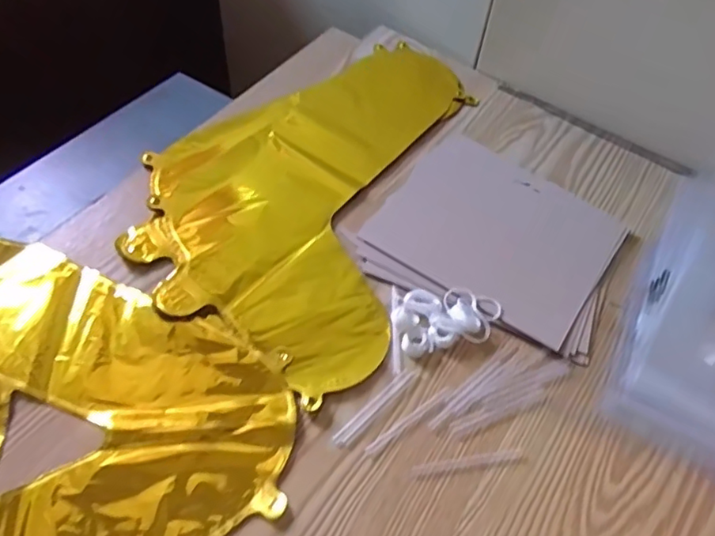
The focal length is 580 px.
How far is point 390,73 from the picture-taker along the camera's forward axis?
66.8cm

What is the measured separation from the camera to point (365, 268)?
0.498 meters

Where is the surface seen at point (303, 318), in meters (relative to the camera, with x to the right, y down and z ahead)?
(-0.043, 0.041, 0.460)

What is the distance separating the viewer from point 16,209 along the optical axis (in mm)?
544

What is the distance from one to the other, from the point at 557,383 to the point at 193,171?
0.372m

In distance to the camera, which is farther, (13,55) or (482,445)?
(13,55)

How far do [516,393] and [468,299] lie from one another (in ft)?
0.275

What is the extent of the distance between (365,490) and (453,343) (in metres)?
0.134

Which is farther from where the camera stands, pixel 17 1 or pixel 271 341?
pixel 17 1

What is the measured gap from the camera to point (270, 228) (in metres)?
0.517

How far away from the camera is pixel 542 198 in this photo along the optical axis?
1.841 ft

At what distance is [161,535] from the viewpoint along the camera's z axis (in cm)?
36.3

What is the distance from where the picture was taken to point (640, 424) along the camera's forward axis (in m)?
0.426

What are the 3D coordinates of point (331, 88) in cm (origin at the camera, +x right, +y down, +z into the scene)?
(-2.9, -20.3, 65.2)

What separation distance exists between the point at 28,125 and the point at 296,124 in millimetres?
669

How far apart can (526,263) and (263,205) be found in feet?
0.805

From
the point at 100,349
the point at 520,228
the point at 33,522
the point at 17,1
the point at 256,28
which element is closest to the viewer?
the point at 33,522

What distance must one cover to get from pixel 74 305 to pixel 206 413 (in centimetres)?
14.4

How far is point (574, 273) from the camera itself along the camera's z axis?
1.679 feet

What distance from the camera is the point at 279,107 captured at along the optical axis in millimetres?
618

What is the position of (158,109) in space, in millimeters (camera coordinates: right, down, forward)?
(-220, -176, 639)

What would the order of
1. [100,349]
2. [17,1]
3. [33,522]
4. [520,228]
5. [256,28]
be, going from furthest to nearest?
[256,28] → [17,1] → [520,228] → [100,349] → [33,522]
